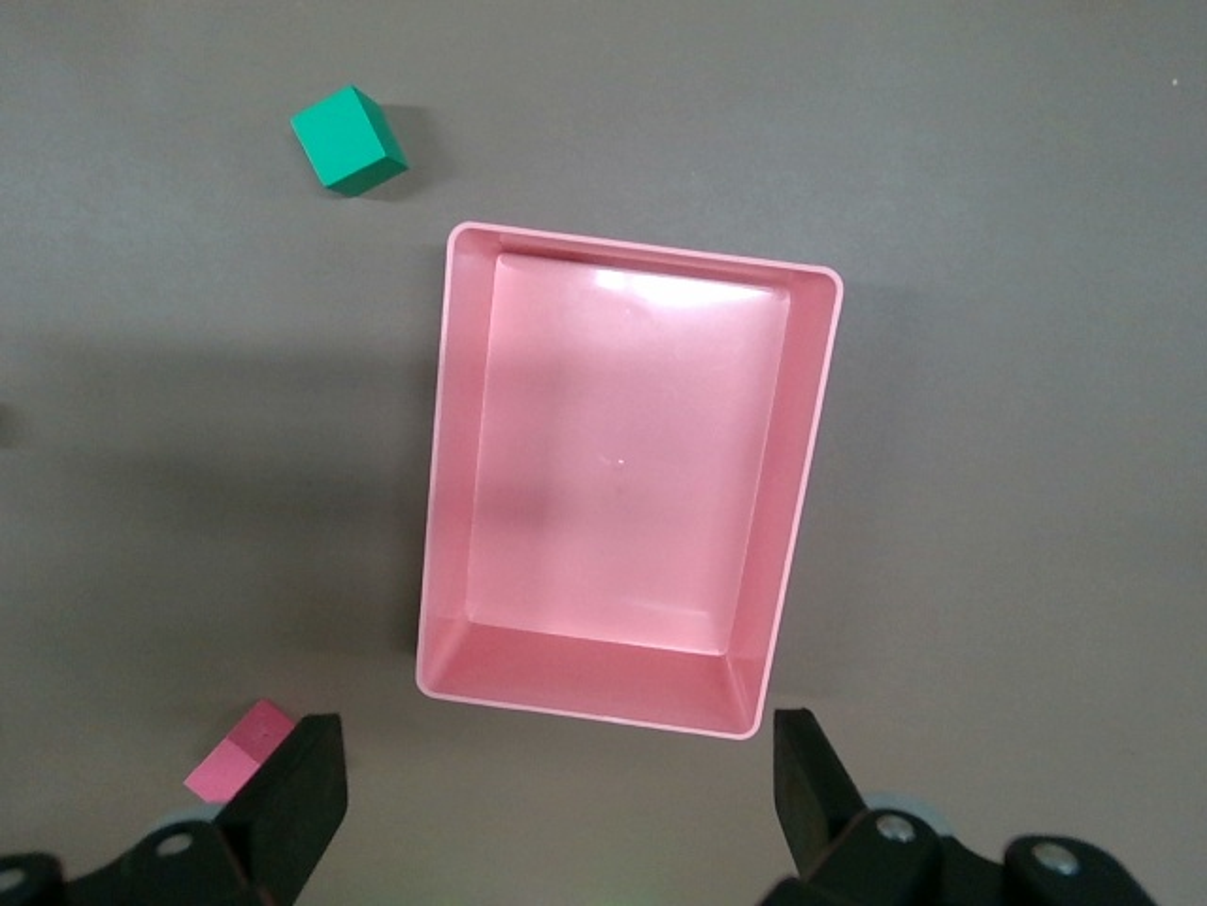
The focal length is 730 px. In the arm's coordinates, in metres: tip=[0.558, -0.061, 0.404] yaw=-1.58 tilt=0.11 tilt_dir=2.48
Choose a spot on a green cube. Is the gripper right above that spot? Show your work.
Green cube: pixel (346, 136)
Going straight down, the gripper lands at: (624, 424)
Gap right in the image ~ -0.183 m
Gap up in the image ~ 0.203 m
Image right, in the arm's axes = (cos(yaw), sin(yaw)) = (cos(-1.58), sin(-1.58)) = (-0.009, -1.000)
Image up, in the arm's axes = (-sin(yaw), cos(yaw)) = (1.000, -0.009)
Move = gap right * image right + gap up * image up = -0.183 * (-0.009, -1.000) + 0.203 * (1.000, -0.009) = (0.205, 0.181) m
Target = tip + move = (0.558, -0.061) + (0.205, 0.181) = (0.763, 0.120) m
Length of the move = sqrt(0.205**2 + 0.181**2) = 0.273 m
Lined up (within 0.02 m)? 0.273 >= 0.02, so no
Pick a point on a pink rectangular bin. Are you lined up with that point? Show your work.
Pink rectangular bin: pixel (630, 391)
Going straight down, the gripper lands at: (624, 424)
Gap right in the image ~ 0.005 m
Gap up in the image ~ 0.026 m
Image right, in the arm's axes = (cos(yaw), sin(yaw)) = (cos(-1.58), sin(-1.58)) = (-0.009, -1.000)
Image up, in the arm's axes = (-sin(yaw), cos(yaw)) = (1.000, -0.009)
Move = gap right * image right + gap up * image up = 0.005 * (-0.009, -1.000) + 0.026 * (1.000, -0.009) = (0.026, -0.005) m
Target = tip + move = (0.558, -0.061) + (0.026, -0.005) = (0.584, -0.066) m
Length of the move = sqrt(0.026**2 + (-0.005)**2) = 0.026 m
Lined up (within 0.02 m)? 0.026 >= 0.02, so no
